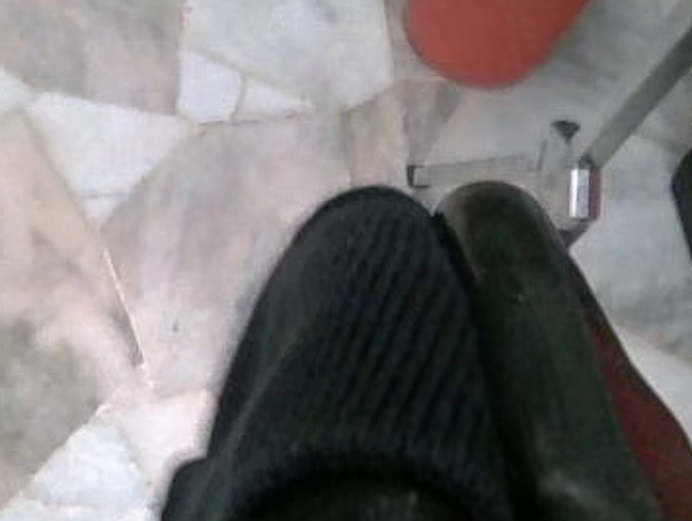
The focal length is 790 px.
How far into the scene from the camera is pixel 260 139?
2.961 feet

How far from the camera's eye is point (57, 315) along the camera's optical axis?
0.76 metres

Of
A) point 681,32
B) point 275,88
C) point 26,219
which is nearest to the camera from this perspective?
point 681,32

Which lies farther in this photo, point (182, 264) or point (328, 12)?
point (328, 12)

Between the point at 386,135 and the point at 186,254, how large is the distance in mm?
283

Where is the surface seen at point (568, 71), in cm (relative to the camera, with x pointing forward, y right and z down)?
(104.9, 28.9, -24.7)

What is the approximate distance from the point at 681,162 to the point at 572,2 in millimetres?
239

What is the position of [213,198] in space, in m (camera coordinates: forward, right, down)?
(0.855, -0.142, -0.068)

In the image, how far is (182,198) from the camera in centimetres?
84.8

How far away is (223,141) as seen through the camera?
892mm

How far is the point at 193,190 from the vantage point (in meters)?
0.85

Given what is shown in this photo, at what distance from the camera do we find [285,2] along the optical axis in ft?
3.32

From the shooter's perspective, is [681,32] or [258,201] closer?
[681,32]

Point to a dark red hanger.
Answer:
(646,449)

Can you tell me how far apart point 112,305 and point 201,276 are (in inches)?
3.70

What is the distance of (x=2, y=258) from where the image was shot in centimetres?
77.7

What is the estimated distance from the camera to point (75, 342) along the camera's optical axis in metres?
0.75

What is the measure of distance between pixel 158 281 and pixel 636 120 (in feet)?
1.61

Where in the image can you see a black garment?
[355,395]
